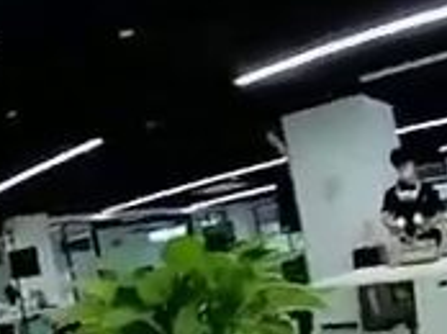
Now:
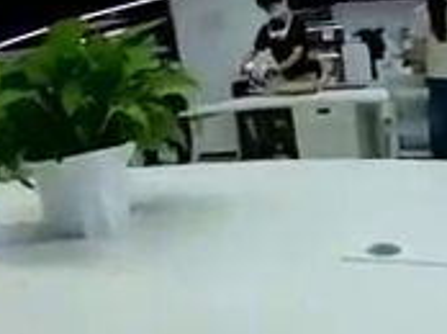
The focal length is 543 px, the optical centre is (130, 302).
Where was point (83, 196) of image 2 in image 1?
out of view
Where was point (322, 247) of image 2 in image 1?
out of view
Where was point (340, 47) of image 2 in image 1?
out of view
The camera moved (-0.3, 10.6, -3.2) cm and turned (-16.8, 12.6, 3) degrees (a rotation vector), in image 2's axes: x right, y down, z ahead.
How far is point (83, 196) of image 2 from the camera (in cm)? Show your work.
In image 1: out of view, so can't triangulate
Depth by eye ≈ 79.2 cm
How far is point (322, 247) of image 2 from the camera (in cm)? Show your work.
In image 1: out of view, so can't triangulate
Depth by eye ≈ 59.9 cm
